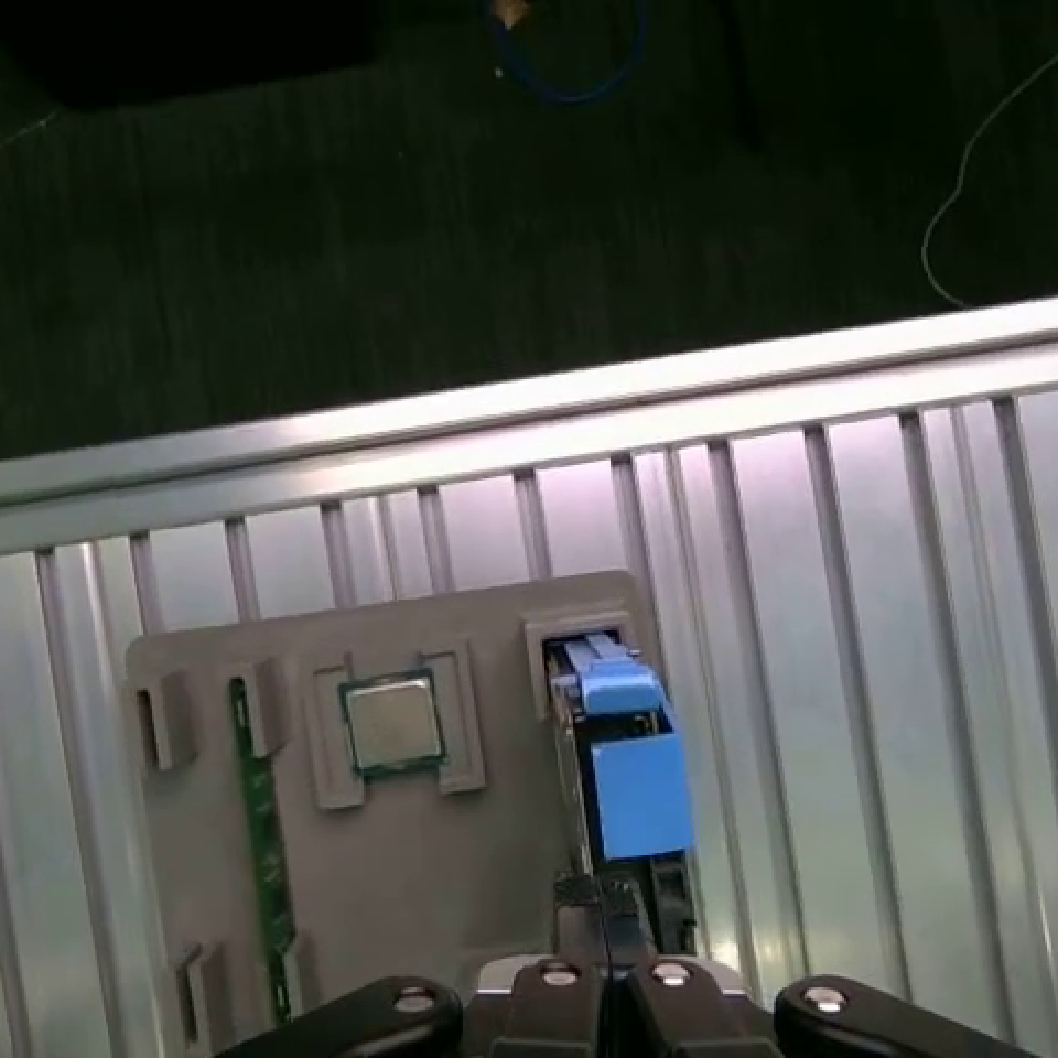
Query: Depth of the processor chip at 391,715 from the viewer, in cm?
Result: 33.0 centimeters
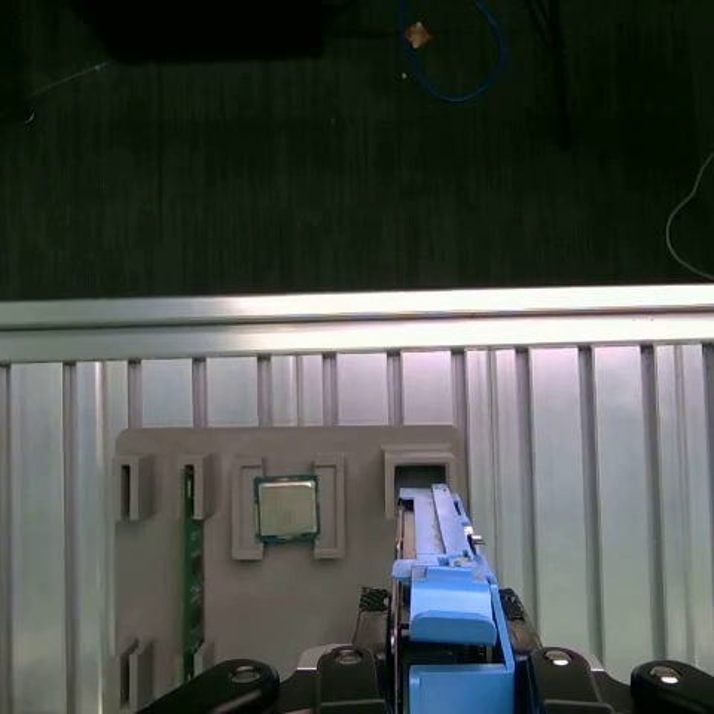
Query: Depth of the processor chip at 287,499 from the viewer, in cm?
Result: 33.6 centimeters
